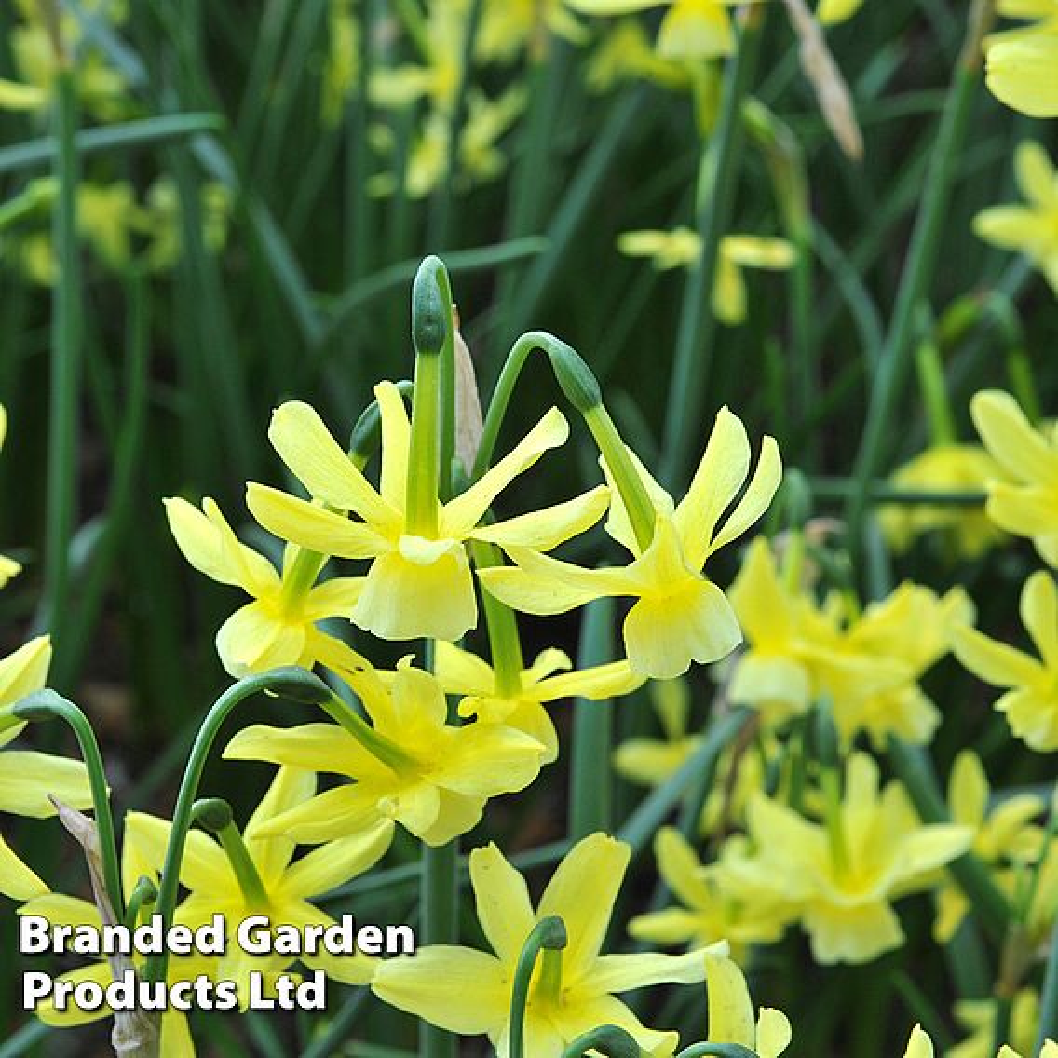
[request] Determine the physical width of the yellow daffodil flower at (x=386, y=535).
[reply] 4.1 cm
